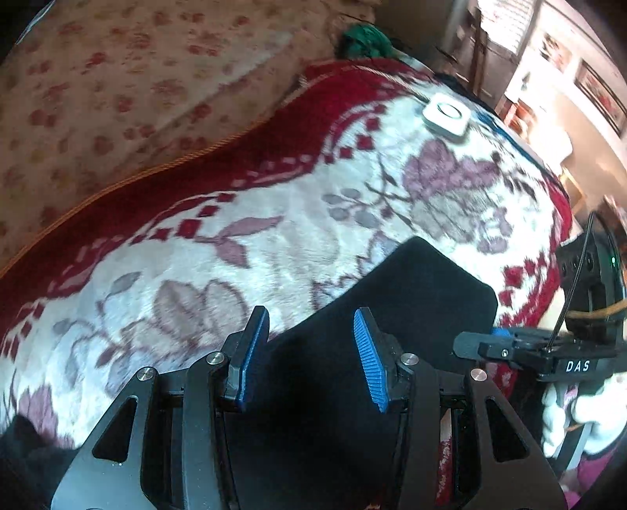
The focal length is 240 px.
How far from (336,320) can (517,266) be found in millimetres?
243

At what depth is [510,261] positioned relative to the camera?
220mm

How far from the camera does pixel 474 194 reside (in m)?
0.248

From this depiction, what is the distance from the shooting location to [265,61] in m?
0.303

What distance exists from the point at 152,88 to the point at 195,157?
13.1 centimetres

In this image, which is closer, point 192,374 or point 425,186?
point 192,374

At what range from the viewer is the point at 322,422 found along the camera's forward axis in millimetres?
115

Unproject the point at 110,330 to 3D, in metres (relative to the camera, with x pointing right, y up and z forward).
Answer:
(-0.154, -0.056, 0.132)

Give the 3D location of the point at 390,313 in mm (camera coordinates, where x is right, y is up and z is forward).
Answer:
(56, -39, 159)

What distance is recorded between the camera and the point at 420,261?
19.1 cm

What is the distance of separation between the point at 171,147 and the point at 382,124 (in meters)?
0.302

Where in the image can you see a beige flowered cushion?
(137,78)

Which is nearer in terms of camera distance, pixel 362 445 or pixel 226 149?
pixel 362 445

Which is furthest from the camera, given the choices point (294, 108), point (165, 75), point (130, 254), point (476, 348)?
point (294, 108)

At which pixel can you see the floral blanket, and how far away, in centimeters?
(274,243), 21.4 centimeters

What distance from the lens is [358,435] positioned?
11.0cm

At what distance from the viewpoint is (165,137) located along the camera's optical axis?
0.840ft

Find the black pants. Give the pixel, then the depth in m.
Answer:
(412, 298), 0.169 m

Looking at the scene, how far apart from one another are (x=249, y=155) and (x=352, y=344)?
0.990 ft

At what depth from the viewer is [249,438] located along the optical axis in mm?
107
